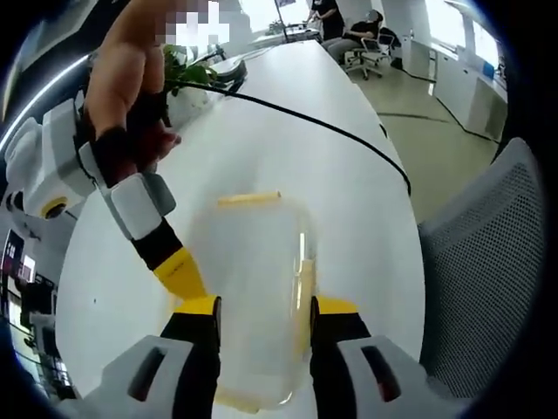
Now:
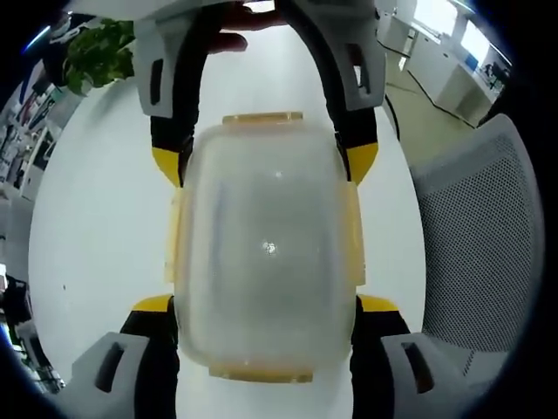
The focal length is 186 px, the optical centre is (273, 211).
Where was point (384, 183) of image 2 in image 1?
[386, 245]
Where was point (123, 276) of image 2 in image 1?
[149, 304]
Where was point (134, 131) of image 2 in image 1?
[170, 183]
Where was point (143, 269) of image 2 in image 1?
[167, 302]
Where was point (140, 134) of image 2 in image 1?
[175, 187]
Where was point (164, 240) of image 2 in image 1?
hidden
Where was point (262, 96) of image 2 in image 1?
[278, 159]
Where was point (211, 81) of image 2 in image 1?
[236, 141]
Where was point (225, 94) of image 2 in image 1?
[246, 156]
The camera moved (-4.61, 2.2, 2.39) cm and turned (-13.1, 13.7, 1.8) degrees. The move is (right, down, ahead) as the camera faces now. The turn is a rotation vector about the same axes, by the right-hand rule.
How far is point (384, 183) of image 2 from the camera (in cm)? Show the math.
In image 1: (386, 245)
Lens distortion: too large to triangulate
Depth by eye ~ 18.5 cm
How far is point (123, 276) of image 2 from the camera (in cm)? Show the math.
In image 1: (149, 304)
Lens distortion: too large to triangulate
Depth by eye ~ 16.7 cm
